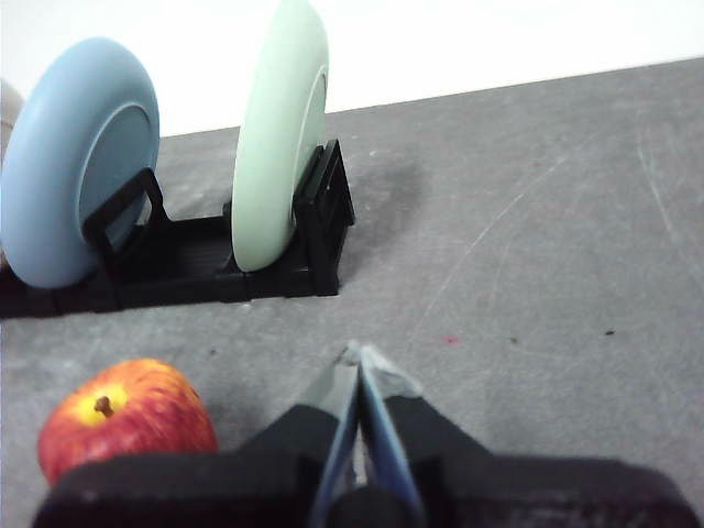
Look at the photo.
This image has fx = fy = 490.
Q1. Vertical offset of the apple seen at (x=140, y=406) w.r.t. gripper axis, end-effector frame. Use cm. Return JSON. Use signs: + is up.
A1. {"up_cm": -6.4}

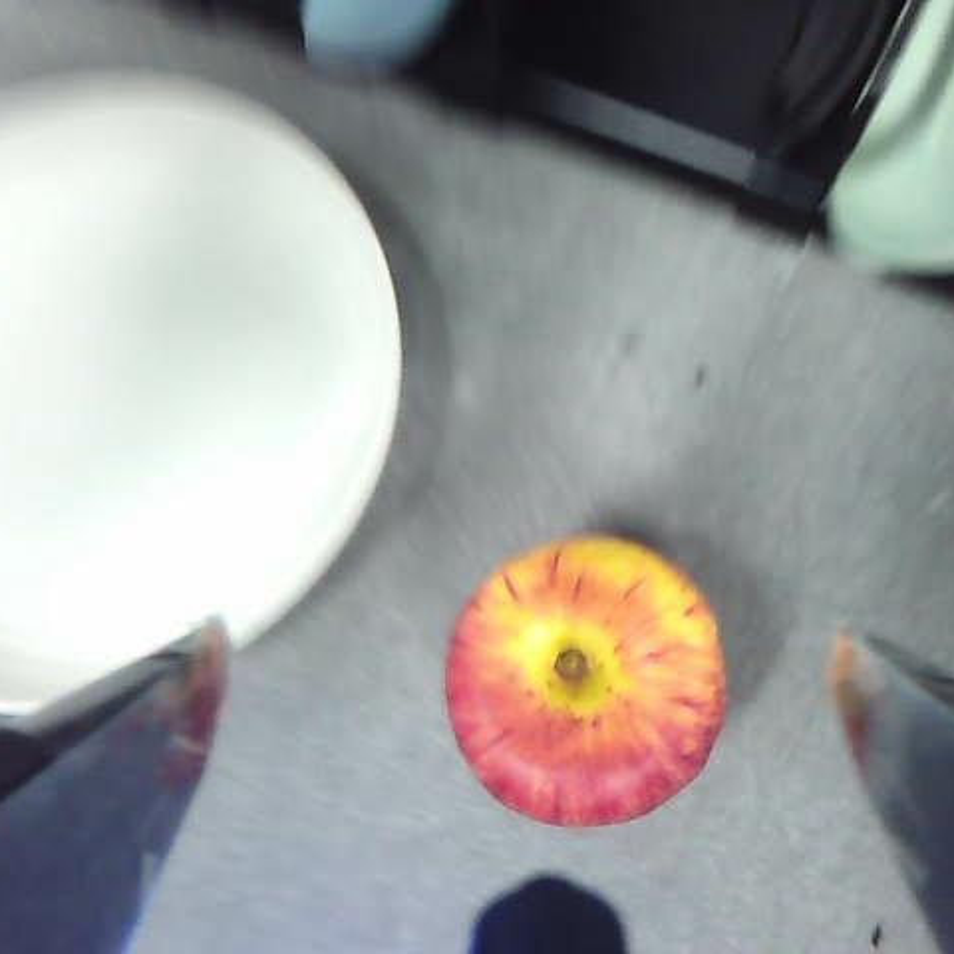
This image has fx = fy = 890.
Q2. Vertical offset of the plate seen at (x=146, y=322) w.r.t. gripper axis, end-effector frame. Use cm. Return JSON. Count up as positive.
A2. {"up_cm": 1.1}

